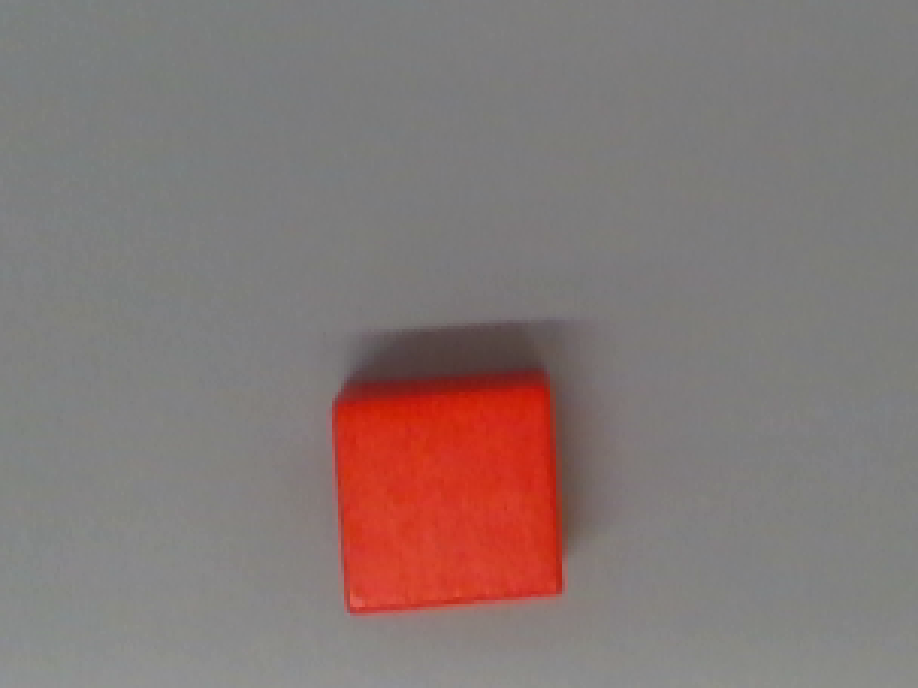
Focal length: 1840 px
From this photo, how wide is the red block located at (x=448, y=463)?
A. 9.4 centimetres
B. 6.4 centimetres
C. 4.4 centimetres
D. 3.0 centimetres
C

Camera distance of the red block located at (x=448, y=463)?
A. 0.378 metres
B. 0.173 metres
A

